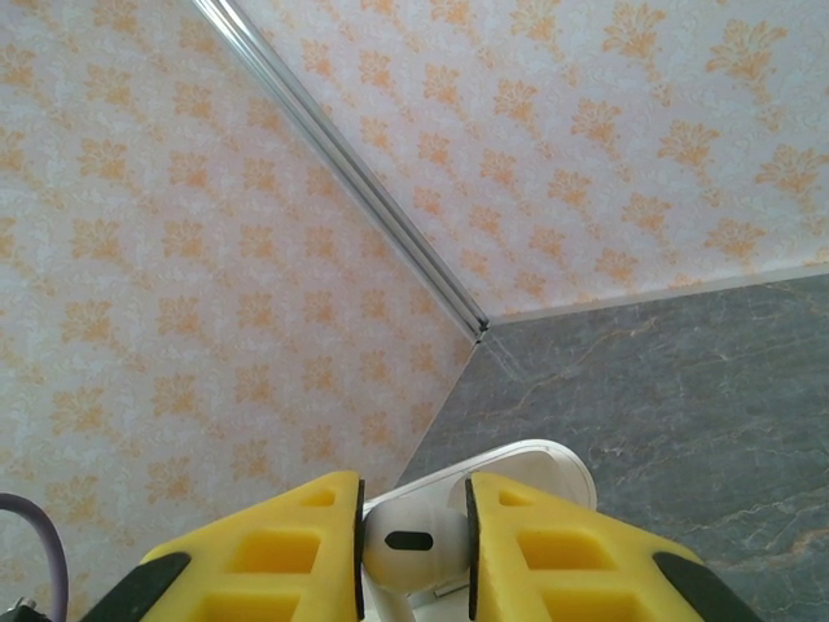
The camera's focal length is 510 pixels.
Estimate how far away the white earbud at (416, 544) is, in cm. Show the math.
Actual size ≈ 1.4 cm
Edges: (416, 500), (416, 591)
Size in pixels = 591 − 500 = 91 px
Depth = focal length × actual size / size in pixels = 510 × 1.4 / 91 = 7.8 cm
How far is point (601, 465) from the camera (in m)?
0.486
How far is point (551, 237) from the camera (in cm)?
69.0
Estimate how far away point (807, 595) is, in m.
0.316
